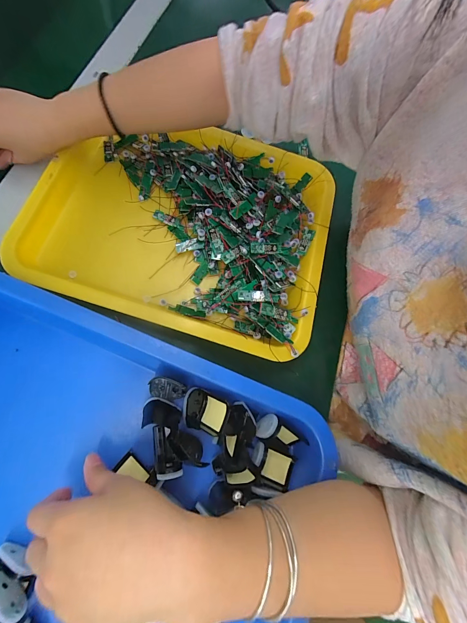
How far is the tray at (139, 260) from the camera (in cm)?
33.5
